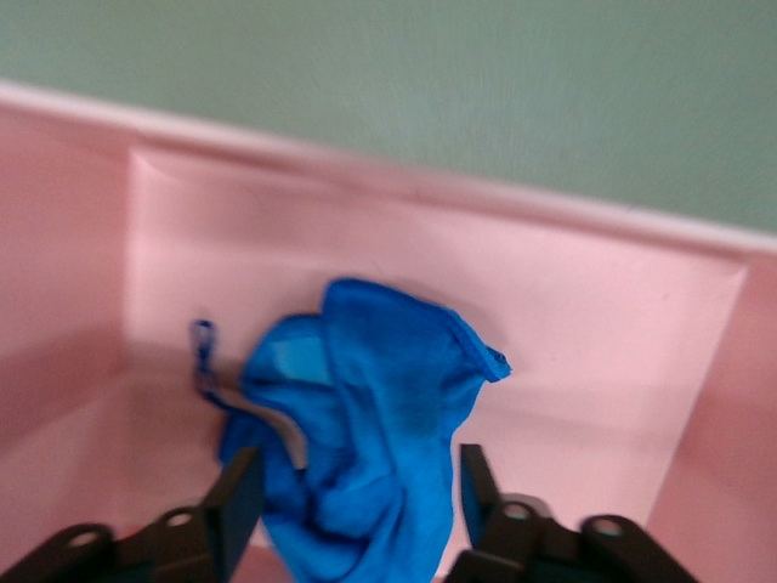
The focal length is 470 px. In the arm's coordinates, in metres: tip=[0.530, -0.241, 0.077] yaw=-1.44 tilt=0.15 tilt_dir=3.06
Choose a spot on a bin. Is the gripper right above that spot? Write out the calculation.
Bin: at (149, 221)
Where the gripper would land: (369, 400)
Error right in the picture ~ -0.107 m
Error up in the picture ~ 0.077 m
Picture right, in the arm's axes = (cos(yaw), sin(yaw)) = (cos(-1.44), sin(-1.44)) = (0.130, -0.991)
Picture up, in the arm's axes = (-sin(yaw), cos(yaw)) = (0.991, 0.130)
Move = error right * picture right + error up * picture up = -0.107 * (0.130, -0.991) + 0.077 * (0.991, 0.130) = (0.062, 0.116) m
Goal = tip + move = (0.530, -0.241) + (0.062, 0.116) = (0.592, -0.125) m
Length of the move = sqrt(0.062**2 + 0.116**2) = 0.132 m
Lined up (within 0.02 m)? 0.132 >= 0.02, so no
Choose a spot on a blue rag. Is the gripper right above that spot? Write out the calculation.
Blue rag: at (379, 377)
Where the gripper would land: (369, 400)
Error right in the picture ~ 0.005 m
Error up in the picture ~ 0.012 m
Picture right, in the arm's axes = (cos(yaw), sin(yaw)) = (cos(-1.44), sin(-1.44)) = (0.130, -0.991)
Picture up, in the arm's axes = (-sin(yaw), cos(yaw)) = (0.991, 0.130)
Move = error right * picture right + error up * picture up = 0.005 * (0.130, -0.991) + 0.012 * (0.991, 0.130) = (0.013, -0.003) m
Goal = tip + move = (0.530, -0.241) + (0.013, -0.003) = (0.543, -0.244) m
Length of the move = sqrt(0.013**2 + (-0.003)**2) = 0.013 m
Lined up (within 0.02 m)? 0.013 < 0.02, so yes
